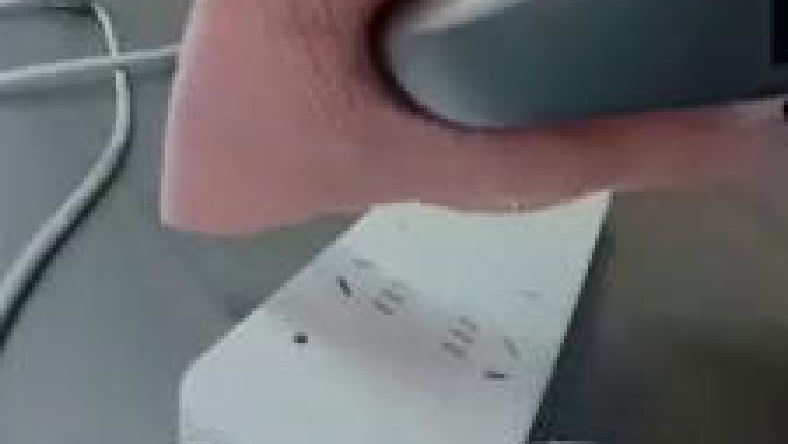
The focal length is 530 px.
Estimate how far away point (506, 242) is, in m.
0.202
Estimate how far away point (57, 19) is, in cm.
35.8
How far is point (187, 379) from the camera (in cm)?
12.7
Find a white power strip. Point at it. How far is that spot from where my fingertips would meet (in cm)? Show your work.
Where the fingertips would meet: pixel (407, 438), depth: about 11.0 cm
White power strip: pixel (369, 410), depth: about 13.0 cm
Ahead = object depth - fingertip depth = 13.0 - 11.0 = 2.0 cm
Right of the fingertips: about -0.8 cm
Down from the fingertips: about 0.2 cm
Distance = sqrt(ahead^2 + right^2 + down^2) = sqrt(2.0^2 + (-0.8)^2 + 0.2^2) = 2.2 cm
